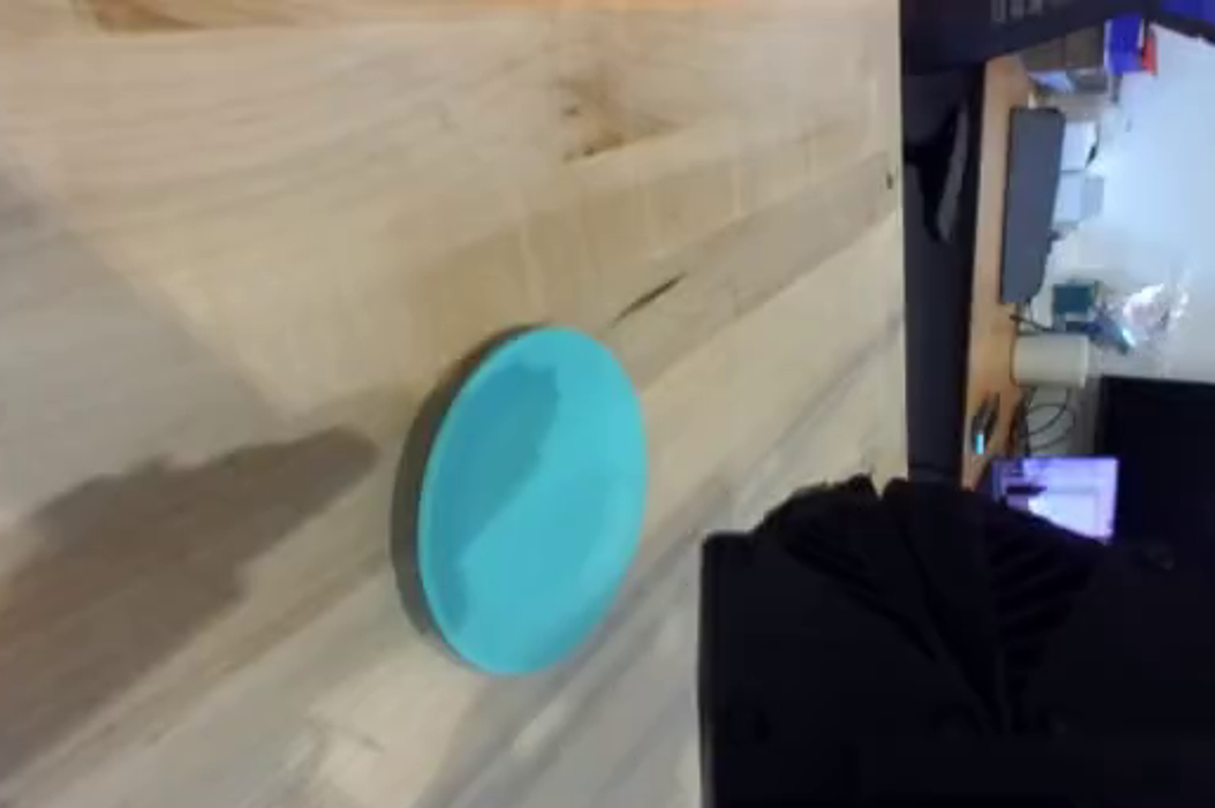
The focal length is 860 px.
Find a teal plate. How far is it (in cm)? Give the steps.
Position in the image: (533, 492)
Edge pixels: (498, 671), (566, 328)
Size in pixels = √((566 - 498)² + (671 - 328)²) = 350 px
Physical size ≈ 11.2 cm
Depth = focal length · physical size / size in pixels = 860 · 11.2 / 350 = 27.5 cm
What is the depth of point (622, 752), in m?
0.36
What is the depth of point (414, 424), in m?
0.24
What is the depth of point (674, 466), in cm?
36.9
